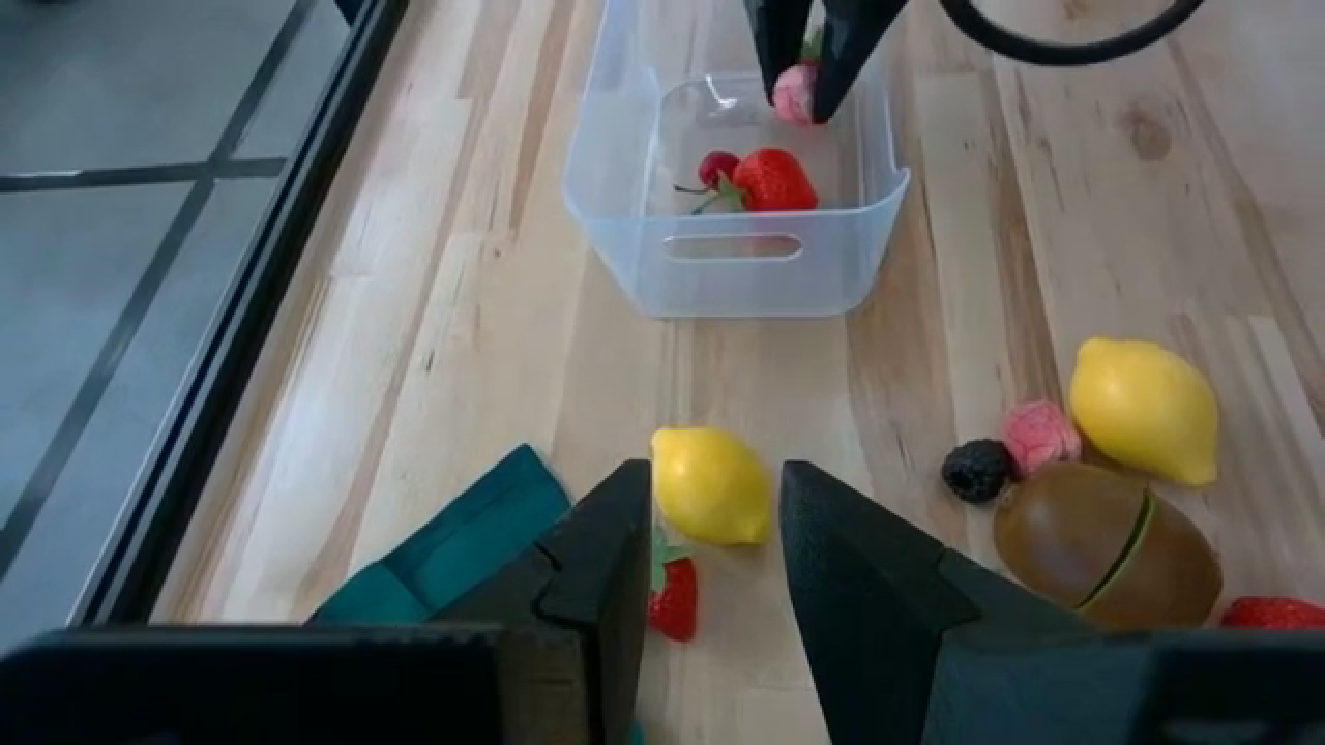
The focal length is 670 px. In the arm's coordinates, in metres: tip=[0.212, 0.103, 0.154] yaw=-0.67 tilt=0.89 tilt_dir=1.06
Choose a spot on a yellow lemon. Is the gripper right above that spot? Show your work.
Yellow lemon: pixel (711, 483)
Going straight down, the gripper lands at: (785, 651)
Offset right in the image ~ -0.023 m
Offset up in the image ~ 0.057 m
Image right, in the arm's axes = (cos(yaw), sin(yaw)) = (cos(-0.67), sin(-0.67)) = (0.784, -0.621)
Image up, in the arm's axes = (-sin(yaw), cos(yaw)) = (0.621, 0.784)
Move = offset right * image right + offset up * image up = -0.023 * (0.784, -0.621) + 0.057 * (0.621, 0.784) = (0.017, 0.059) m
Target = tip + move = (0.212, 0.103) + (0.017, 0.059) = (0.229, 0.162) m
Distance to move = sqrt(0.017**2 + 0.059**2) = 0.061 m
Lined up (within 0.02 m)? 0.061 >= 0.02, so no
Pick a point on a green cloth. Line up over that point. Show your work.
Green cloth: pixel (448, 543)
Going straight down, the gripper lands at: (785, 651)
Offset right in the image ~ -0.145 m
Offset up in the image ~ 0.049 m
Image right, in the arm's axes = (cos(yaw), sin(yaw)) = (cos(-0.67), sin(-0.67)) = (0.784, -0.621)
Image up, in the arm's axes = (-sin(yaw), cos(yaw)) = (0.621, 0.784)
Move = offset right * image right + offset up * image up = -0.145 * (0.784, -0.621) + 0.049 * (0.621, 0.784) = (-0.083, 0.128) m
Target = tip + move = (0.212, 0.103) + (-0.083, 0.128) = (0.129, 0.231) m
Distance to move = sqrt((-0.083)**2 + 0.128**2) = 0.153 m
Lined up before the move (within 0.02 m)? 0.153 >= 0.02, so no
